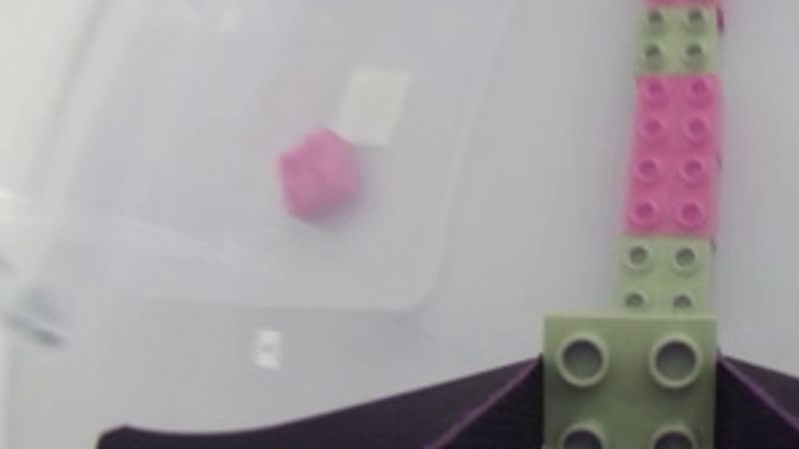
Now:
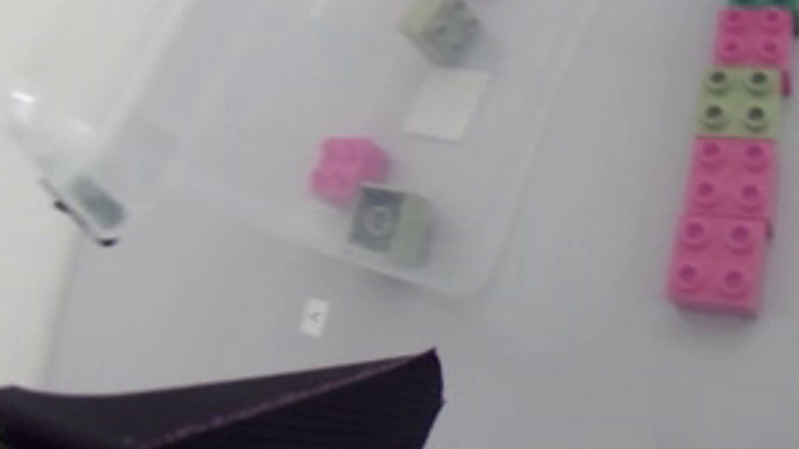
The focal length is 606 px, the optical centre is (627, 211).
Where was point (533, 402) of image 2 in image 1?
hidden
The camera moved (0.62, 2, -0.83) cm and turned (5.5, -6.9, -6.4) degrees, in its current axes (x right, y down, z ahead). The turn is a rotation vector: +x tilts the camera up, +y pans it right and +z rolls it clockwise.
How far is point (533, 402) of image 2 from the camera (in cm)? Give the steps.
Match in image 1: hidden, so can't triangulate
Depth by eye ≈ 23.0 cm
